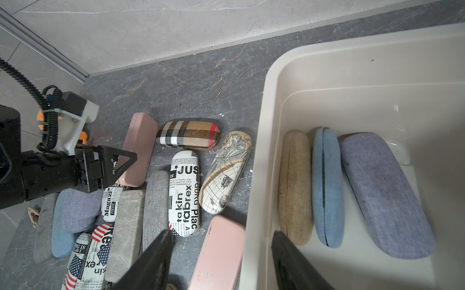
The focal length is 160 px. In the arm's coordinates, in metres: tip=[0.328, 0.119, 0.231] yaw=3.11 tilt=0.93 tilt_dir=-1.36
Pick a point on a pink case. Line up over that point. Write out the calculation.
Pink case: pixel (139, 141)
Spot straight below the gripper: (240, 234)
Offset right in the image ≈ -0.256 m
Offset up in the image ≈ 0.166 m
Image right, in the arm's axes = (cos(yaw), sin(yaw)) = (cos(3.11), sin(3.11)) = (-1.000, 0.032)
Image up, in the arm's axes = (-sin(yaw), cos(yaw)) = (-0.032, -1.000)
Move = offset right * image right + offset up * image up = -0.256 * (-1.000, 0.032) + 0.166 * (-0.032, -1.000) = (0.251, -0.174) m
Goal = tip + move = (0.328, 0.119) + (0.251, -0.174) = (0.579, -0.055) m
Length of the move = sqrt(0.251^2 + (-0.174)^2) = 0.305 m
Lined up to begin with (within 0.02 m)? 0.305 >= 0.02, so no
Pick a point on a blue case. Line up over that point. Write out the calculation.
Blue case: pixel (327, 168)
Spot straight below the gripper: (240, 234)
Offset right in the image ≈ 0.100 m
Offset up in the image ≈ 0.073 m
Image right, in the arm's axes = (cos(yaw), sin(yaw)) = (cos(3.11), sin(3.11)) = (-1.000, 0.032)
Image up, in the arm's axes = (-sin(yaw), cos(yaw)) = (-0.032, -1.000)
Move = offset right * image right + offset up * image up = 0.100 * (-1.000, 0.032) + 0.073 * (-0.032, -1.000) = (-0.102, -0.070) m
Goal = tip + move = (0.328, 0.119) + (-0.102, -0.070) = (0.226, 0.049) m
Length of the move = sqrt((-0.102)^2 + (-0.070)^2) = 0.124 m
Lined up to begin with (within 0.02 m)? 0.124 >= 0.02, so no
